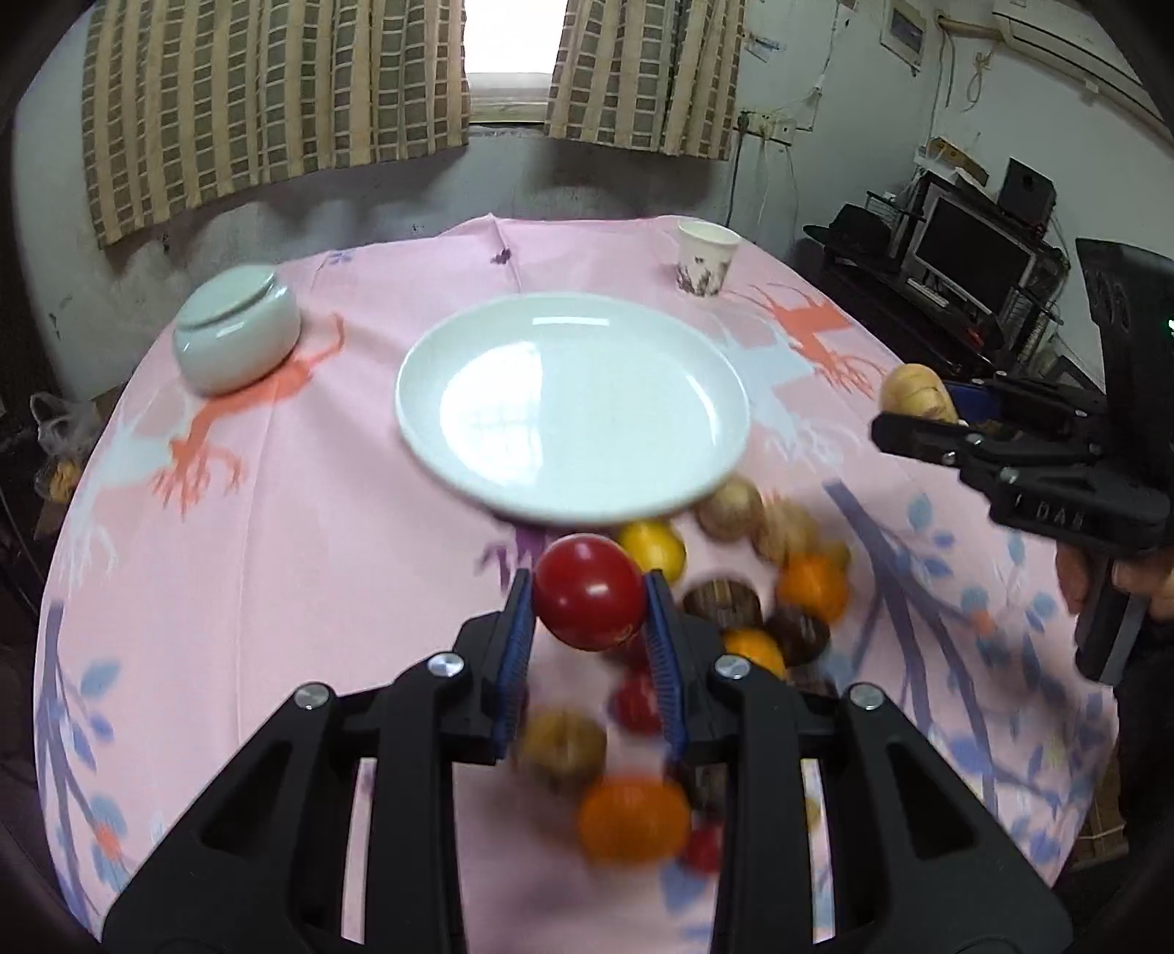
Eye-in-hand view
(1) If you measured from the camera, would the white oval dish at (569, 409) or the small red tomato at (588, 588) be closer? Tell me briefly.
Solution: The small red tomato, I think.
(2) Is the small red tomato at (588, 588)'s width under 10 millimetres? Yes or no?
Solution: No.
(3) Depth to the dull yellow-brown fruit at (915, 392), please. Give it in mm. Tell me briefly.
Solution: Depth: 149 millimetres.
